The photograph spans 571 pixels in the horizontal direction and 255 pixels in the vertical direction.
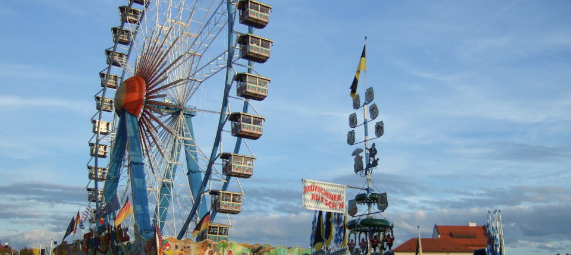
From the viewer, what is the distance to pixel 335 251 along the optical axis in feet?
106

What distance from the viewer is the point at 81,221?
1753 inches

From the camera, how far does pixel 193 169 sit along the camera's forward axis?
4284cm

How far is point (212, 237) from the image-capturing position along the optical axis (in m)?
37.4

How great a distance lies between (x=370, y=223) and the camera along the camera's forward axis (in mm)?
29516

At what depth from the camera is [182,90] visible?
42.4 metres

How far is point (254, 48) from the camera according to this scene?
38.0 meters

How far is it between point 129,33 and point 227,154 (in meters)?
16.5

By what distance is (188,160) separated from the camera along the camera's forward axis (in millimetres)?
43562

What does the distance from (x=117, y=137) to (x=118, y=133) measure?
0.92 ft

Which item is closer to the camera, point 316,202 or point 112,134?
point 316,202

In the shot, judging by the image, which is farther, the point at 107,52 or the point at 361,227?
the point at 107,52

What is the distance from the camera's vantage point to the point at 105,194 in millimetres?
41906

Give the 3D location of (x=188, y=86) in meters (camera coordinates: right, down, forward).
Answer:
(-6.67, -2.83, 41.97)

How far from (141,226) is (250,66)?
1203 centimetres

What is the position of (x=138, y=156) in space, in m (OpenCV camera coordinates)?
(-9.18, 1.79, 38.06)

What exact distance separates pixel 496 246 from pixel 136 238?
1873 cm

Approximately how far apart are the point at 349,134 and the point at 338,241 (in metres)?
6.24

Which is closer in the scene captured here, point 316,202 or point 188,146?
point 316,202

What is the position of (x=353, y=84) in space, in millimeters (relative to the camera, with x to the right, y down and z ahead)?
(4024, -2531, 35938)

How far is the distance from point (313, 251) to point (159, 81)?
14990 mm

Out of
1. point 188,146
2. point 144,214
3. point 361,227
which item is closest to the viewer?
point 361,227

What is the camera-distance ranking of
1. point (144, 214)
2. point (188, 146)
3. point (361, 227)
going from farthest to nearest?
point (188, 146)
point (144, 214)
point (361, 227)
